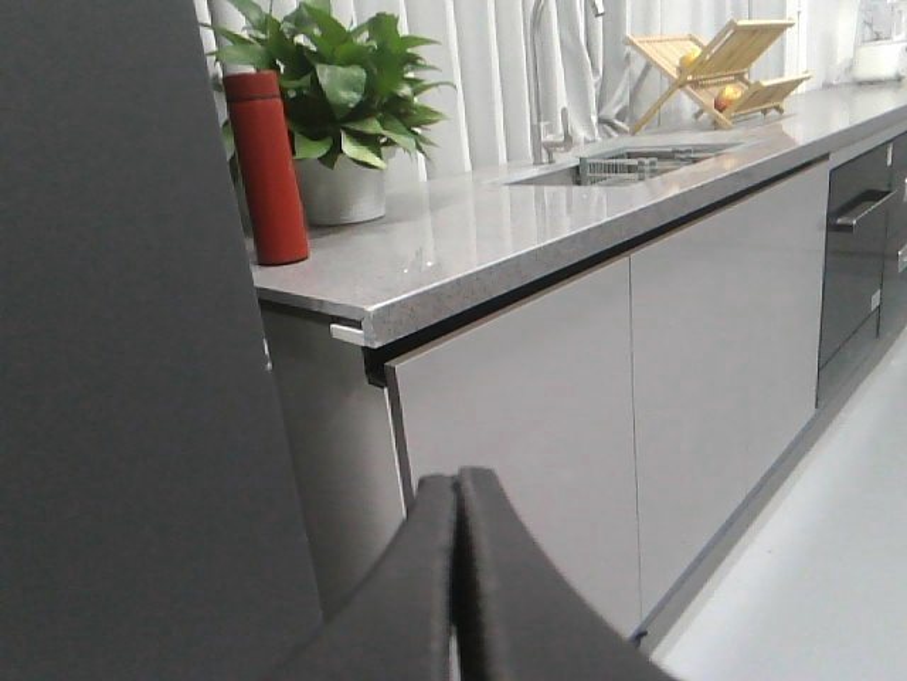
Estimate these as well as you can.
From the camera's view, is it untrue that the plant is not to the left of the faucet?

yes

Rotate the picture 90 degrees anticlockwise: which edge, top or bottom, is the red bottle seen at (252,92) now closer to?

bottom

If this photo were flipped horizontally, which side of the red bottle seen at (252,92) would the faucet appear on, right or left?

left

